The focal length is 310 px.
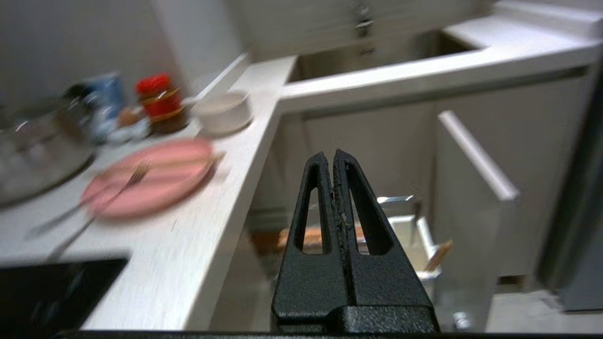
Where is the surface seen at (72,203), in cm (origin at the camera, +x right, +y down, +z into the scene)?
(-36.8, 4.7, 49.4)

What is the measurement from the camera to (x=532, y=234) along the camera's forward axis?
92.8cm

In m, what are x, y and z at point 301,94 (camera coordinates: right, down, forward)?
(0.003, -0.190, 0.729)

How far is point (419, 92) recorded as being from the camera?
0.72m

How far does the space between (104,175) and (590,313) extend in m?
1.44

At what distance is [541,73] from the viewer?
670mm

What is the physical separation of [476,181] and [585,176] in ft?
1.72

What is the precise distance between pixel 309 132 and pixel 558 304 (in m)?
1.04

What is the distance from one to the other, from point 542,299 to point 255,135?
116.3 centimetres

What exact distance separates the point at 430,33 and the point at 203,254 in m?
1.10

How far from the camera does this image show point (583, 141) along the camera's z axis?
0.78 meters

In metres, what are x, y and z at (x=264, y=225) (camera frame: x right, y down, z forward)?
(-0.102, 0.144, 0.872)

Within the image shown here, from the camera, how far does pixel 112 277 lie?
32.2 centimetres

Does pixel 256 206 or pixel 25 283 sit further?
pixel 256 206

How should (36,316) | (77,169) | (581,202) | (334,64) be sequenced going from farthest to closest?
(334,64), (581,202), (77,169), (36,316)

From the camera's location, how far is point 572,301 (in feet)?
3.22

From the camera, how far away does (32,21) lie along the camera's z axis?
2.138 ft

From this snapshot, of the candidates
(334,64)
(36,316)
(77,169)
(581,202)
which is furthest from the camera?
(334,64)

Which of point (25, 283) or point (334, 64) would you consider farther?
point (334, 64)

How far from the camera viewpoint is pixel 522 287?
109.2 cm

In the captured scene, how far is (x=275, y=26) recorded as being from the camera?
1.21 meters

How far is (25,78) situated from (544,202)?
1.39 meters
